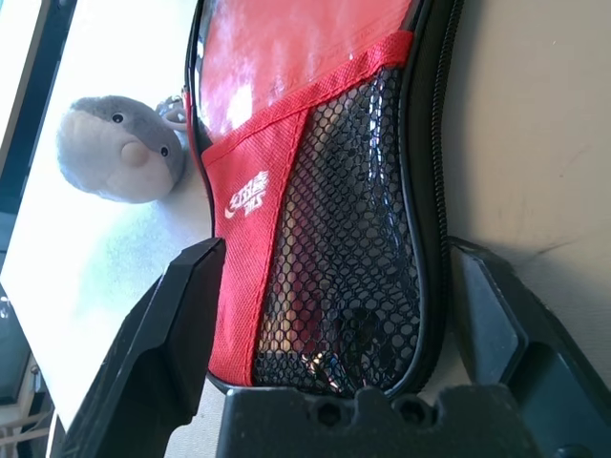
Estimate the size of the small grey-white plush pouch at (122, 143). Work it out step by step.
True size: about 6.5 cm
Edges: (105, 197), (136, 100)
Size in the image = sqrt((136 - 105)^2 + (197 - 100)^2) = 102 px
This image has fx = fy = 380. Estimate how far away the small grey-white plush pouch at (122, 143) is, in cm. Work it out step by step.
Distance = focal length * true size / size in the image = 380 * 6.5 / 102 = 24.2 cm
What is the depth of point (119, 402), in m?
0.066
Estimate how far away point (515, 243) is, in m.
0.119
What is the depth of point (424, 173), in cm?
12.7
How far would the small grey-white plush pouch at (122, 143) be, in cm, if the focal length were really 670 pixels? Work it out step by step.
Distance = focal length * true size / size in the image = 670 * 6.5 / 102 = 42.7 cm
